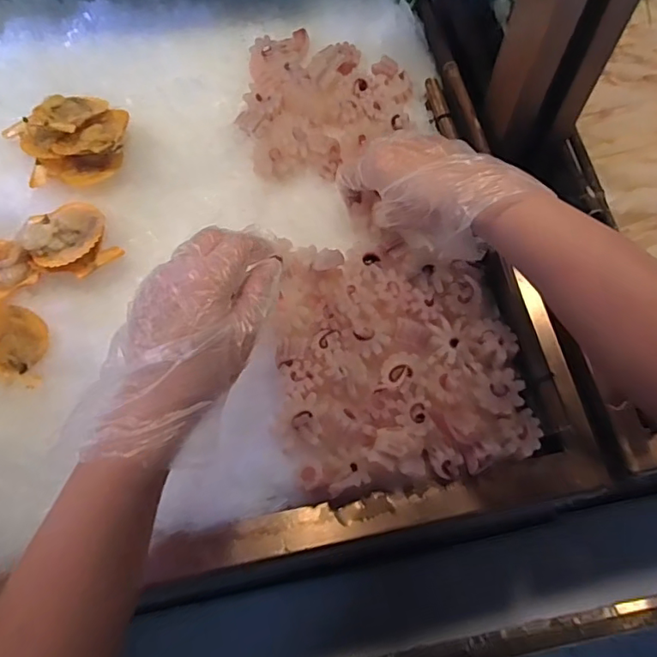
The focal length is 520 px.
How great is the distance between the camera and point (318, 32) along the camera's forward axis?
52.1cm

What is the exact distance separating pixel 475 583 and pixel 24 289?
20.32 inches

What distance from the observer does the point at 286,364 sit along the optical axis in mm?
423

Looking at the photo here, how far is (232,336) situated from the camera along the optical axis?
305 millimetres

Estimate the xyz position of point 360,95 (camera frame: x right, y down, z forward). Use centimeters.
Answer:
(3.1, -22.5, 48.5)

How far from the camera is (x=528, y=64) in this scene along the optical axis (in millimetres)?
387

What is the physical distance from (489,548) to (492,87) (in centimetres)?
46.4

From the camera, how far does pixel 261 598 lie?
0.528 metres

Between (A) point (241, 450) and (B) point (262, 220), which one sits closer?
(A) point (241, 450)

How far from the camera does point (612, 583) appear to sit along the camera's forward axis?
1.739 ft

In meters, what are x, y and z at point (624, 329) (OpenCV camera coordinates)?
(0.181, 0.000, 0.314)

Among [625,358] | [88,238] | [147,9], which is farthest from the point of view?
[147,9]

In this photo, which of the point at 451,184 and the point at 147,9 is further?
the point at 147,9

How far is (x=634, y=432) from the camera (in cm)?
43.4

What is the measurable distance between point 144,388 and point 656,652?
41.6 centimetres

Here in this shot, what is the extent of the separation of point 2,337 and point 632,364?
1.462 feet

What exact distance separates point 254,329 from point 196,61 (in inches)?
12.91

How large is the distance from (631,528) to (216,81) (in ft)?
1.962

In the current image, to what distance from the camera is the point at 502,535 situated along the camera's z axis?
57.1 centimetres

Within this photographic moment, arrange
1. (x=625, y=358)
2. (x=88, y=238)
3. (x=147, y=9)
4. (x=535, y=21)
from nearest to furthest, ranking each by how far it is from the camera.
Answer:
(x=625, y=358), (x=535, y=21), (x=88, y=238), (x=147, y=9)

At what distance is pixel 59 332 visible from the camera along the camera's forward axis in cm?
42.1

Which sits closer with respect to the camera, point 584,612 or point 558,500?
point 558,500

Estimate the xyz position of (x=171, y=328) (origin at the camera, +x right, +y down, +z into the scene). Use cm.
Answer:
(-8.8, -0.1, 29.7)
